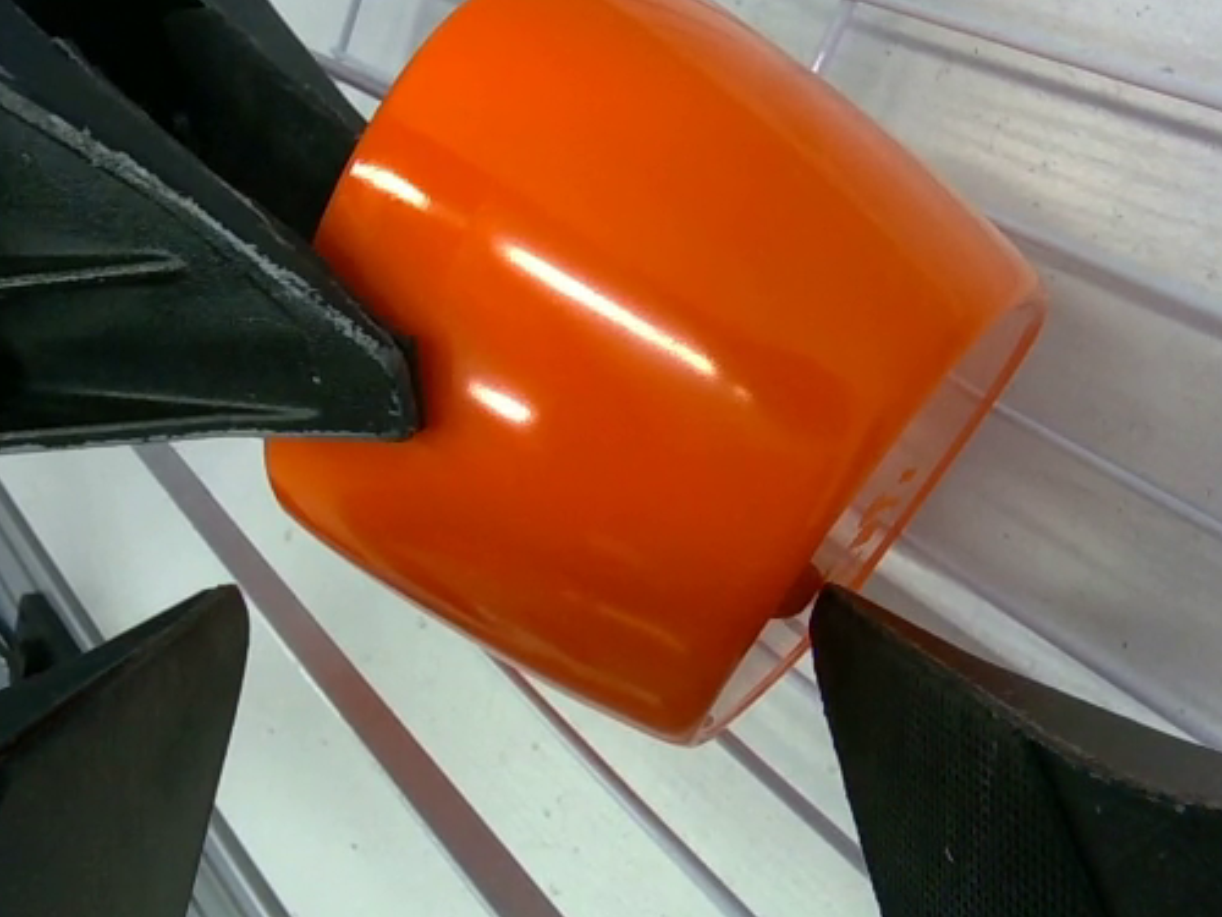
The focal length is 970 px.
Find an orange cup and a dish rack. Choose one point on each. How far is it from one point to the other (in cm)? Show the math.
Orange cup: at (714, 331), depth ≈ 10.8 cm
Dish rack: at (1066, 35), depth ≈ 18.7 cm
Difference across the image ≈ 11.0 cm
Depth difference = 18.7 − 10.8 = 7.9 cm
Total distance = √(difference across the image² + depth difference²) = √(11.0² + 7.9²) = 13.5 cm
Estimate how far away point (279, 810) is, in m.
0.40
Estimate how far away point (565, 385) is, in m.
0.12
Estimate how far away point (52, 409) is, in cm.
13.6
